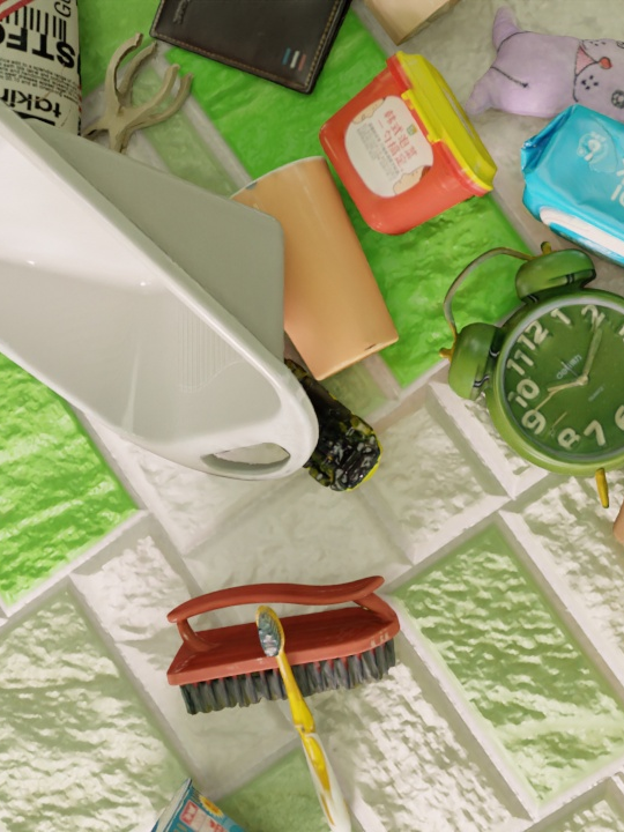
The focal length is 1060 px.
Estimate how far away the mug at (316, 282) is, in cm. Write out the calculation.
Edge pixels: (273, 169), (355, 363)
True size parallel to the image plane ≈ 13.1 cm
Size in the image = sqrt((355 - 273)^2 + (363 - 169)^2) = 211 px
Depth = focal length * true size / size in the image = 1060 * 13.1 / 211 = 65.8 cm
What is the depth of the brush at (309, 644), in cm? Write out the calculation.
Edge pixels: (167, 669), (399, 628)
True size parallel to the image plane ≈ 14.8 cm
Size in the image = sqrt((399 - 167)^2 + (669 - 628)^2) = 236 px
Depth = focal length * true size / size in the image = 1060 * 14.8 / 236 = 66.5 cm
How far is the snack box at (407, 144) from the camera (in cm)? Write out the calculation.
Edge pixels: (394, 54), (481, 196)
True size parallel to the image plane ≈ 10.1 cm
Size in the image = sqrt((481 - 394)^2 + (196 - 54)^2) = 167 px
Depth = focal length * true size / size in the image = 1060 * 10.1 / 167 = 64.1 cm
